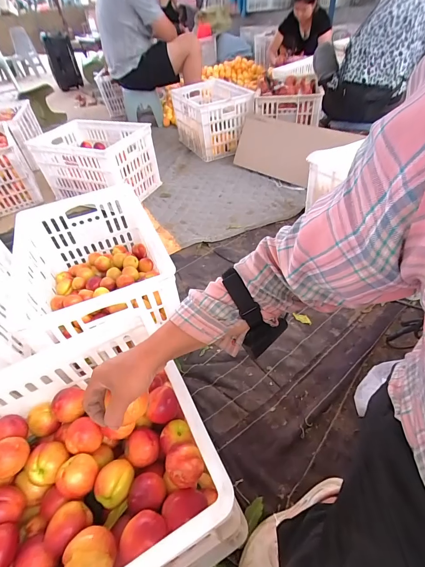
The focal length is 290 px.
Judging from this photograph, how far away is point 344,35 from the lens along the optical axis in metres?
1.758

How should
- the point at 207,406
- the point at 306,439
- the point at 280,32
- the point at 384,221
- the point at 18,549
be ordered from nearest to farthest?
the point at 384,221 < the point at 18,549 < the point at 306,439 < the point at 207,406 < the point at 280,32

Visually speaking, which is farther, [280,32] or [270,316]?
[280,32]

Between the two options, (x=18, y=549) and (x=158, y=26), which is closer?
(x=18, y=549)

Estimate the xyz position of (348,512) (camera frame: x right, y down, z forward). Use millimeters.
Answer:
(132, 221, 279)

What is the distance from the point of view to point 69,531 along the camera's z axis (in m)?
0.388

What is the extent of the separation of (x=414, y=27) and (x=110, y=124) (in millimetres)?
1385

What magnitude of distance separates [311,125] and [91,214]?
1180 millimetres

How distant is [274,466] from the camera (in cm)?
59.5

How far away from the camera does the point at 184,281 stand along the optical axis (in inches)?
39.74

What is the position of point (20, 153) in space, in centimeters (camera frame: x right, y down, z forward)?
(-110.4, -75.1, 166.4)

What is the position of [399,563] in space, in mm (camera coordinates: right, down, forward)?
(152, 227, 235)

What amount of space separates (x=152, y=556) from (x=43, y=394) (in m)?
0.352

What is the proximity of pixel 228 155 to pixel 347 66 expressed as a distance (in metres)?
0.676

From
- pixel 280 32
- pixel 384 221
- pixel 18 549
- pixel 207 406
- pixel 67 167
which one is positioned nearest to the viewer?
pixel 384 221

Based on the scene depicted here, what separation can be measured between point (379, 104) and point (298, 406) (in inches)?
55.81

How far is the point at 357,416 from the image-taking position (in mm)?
652

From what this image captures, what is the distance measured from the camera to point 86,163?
123.7 cm

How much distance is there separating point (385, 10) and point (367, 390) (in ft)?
5.073

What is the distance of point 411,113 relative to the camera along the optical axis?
0.563 ft

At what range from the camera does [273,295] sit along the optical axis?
1.190 feet

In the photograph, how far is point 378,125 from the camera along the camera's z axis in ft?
0.648

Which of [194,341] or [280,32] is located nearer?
[194,341]
